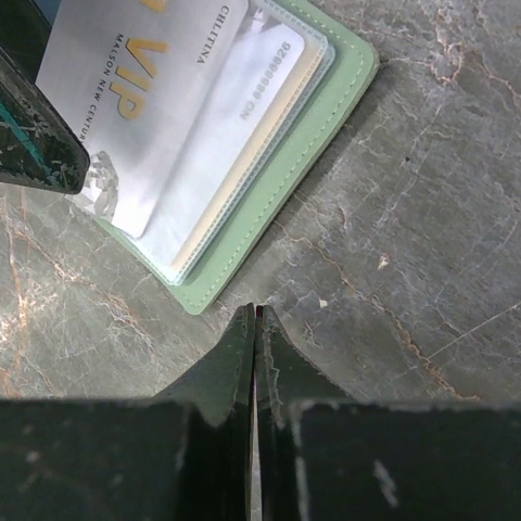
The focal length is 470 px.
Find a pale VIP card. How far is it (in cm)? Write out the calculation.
Pixel: (136, 51)
Opposite edges: (45, 50), (194, 120)
Size in pixels = √((194 − 45)² + (120 − 50)²) = 165 px
Real size ≈ 5.6 cm
Depth = focal length × real size ÷ size in pixels = 470 × 5.6 ÷ 165 = 16.0 cm
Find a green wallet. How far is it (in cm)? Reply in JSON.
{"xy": [350, 75], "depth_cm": 13.7}
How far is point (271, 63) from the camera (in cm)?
13.9
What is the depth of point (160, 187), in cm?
15.9
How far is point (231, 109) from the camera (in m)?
0.145
